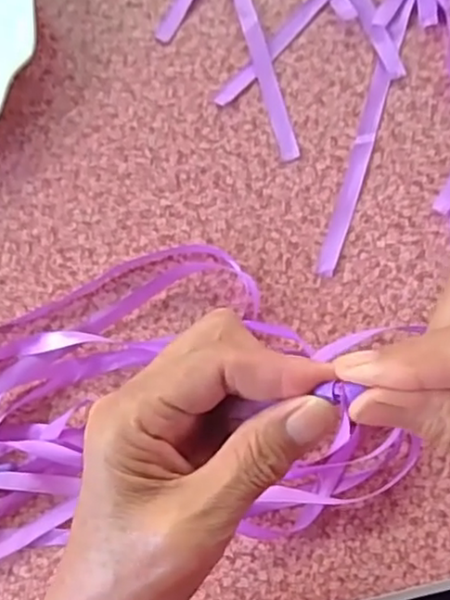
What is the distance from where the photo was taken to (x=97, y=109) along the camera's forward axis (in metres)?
0.401

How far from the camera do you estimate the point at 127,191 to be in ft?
1.265

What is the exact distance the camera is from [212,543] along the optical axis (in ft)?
0.677

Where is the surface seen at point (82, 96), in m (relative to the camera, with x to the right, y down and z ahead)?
(-0.085, -0.116, 0.404)

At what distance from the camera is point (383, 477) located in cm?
33.4

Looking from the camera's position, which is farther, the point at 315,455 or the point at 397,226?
the point at 397,226

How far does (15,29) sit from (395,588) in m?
0.376

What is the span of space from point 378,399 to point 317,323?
0.508ft

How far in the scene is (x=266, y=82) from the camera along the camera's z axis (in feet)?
1.312

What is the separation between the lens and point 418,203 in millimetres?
378

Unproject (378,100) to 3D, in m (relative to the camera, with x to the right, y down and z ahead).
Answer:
(0.085, -0.108, 0.395)

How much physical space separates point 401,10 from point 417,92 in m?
0.049

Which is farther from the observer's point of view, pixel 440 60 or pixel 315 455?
pixel 440 60

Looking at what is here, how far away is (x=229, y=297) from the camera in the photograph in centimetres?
36.6

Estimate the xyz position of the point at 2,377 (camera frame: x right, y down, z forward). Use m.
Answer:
(-0.125, 0.045, 0.356)

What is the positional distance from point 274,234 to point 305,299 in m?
0.041

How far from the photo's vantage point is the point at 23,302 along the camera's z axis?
371 mm

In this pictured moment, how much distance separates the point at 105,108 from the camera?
1.315 feet

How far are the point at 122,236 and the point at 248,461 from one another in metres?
0.198

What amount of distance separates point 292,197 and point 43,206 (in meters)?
0.143
